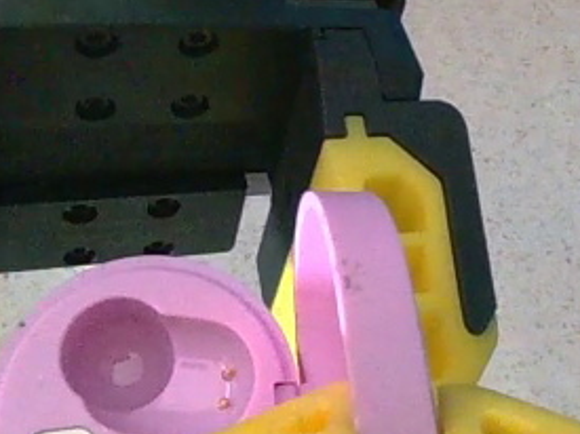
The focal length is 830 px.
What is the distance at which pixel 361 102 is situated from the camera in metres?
0.135

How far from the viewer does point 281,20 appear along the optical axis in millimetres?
137

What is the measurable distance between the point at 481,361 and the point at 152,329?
1.96 inches

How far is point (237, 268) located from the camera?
518 mm

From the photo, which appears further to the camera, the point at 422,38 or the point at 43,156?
the point at 422,38

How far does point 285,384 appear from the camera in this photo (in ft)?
0.370

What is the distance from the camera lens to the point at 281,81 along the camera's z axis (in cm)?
14.7

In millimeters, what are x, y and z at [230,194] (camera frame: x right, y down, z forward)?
(-11, -5, 165)

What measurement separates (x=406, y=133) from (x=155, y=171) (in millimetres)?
51

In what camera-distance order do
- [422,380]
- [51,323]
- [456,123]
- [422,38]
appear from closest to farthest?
[422,380] → [51,323] → [456,123] → [422,38]

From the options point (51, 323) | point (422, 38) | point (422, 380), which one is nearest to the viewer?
point (422, 380)

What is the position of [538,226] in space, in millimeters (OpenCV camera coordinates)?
(162, 7, 527)

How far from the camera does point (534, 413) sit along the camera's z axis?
0.081 metres

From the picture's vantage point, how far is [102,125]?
0.146 m

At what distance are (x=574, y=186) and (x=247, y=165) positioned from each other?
0.432 m

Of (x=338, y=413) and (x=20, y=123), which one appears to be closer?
(x=338, y=413)

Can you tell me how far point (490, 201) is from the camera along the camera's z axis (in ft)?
1.776

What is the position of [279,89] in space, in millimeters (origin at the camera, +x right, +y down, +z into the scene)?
(-2, -23, 148)

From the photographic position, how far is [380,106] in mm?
136

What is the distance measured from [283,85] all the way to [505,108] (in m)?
0.479

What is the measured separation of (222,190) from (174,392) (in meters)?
0.055

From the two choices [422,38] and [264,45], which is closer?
[264,45]

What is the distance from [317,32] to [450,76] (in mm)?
500
